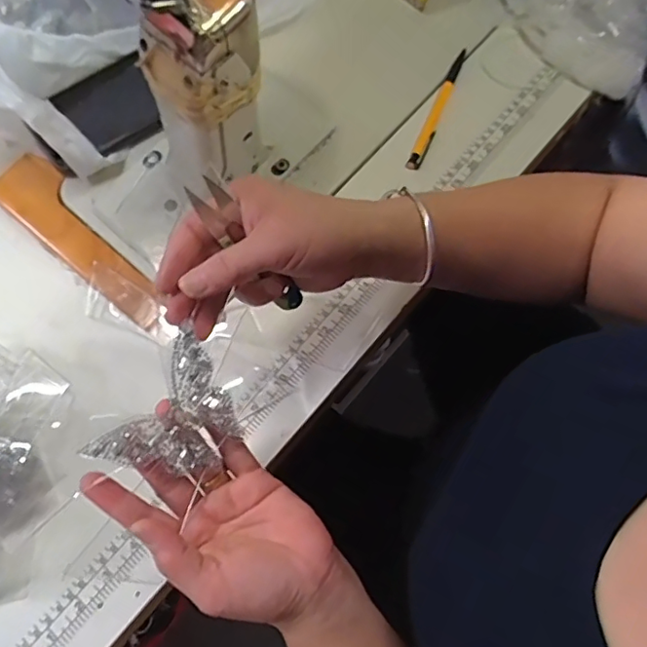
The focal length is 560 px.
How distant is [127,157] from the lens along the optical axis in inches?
19.05

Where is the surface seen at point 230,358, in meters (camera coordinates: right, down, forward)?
(-0.073, 0.027, 0.440)

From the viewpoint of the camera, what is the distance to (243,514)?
1.099 ft

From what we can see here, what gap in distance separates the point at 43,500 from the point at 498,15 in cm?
58.7

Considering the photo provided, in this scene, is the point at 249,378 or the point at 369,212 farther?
the point at 249,378

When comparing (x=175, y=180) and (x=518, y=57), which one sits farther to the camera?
(x=518, y=57)

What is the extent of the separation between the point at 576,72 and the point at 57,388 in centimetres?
53.1

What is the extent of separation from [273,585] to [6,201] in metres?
0.385

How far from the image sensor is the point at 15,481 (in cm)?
39.2

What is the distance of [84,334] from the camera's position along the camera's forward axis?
18.02 inches

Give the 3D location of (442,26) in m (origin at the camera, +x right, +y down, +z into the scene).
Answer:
(0.117, -0.292, 0.553)

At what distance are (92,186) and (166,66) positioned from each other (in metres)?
0.169

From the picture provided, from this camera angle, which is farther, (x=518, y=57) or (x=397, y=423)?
(x=397, y=423)

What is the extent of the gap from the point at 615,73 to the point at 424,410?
39.0 cm

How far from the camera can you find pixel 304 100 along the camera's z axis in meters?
0.506

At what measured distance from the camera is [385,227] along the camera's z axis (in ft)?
1.072

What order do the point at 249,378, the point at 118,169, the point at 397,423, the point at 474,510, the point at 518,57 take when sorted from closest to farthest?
the point at 474,510 < the point at 249,378 < the point at 118,169 < the point at 518,57 < the point at 397,423

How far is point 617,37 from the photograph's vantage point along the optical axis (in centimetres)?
49.2

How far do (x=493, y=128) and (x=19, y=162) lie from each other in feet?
1.375

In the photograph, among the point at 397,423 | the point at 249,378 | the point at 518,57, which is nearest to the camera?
the point at 249,378

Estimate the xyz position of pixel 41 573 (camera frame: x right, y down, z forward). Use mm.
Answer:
(-196, 174, 391)

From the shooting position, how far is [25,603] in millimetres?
388

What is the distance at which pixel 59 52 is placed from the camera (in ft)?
1.553
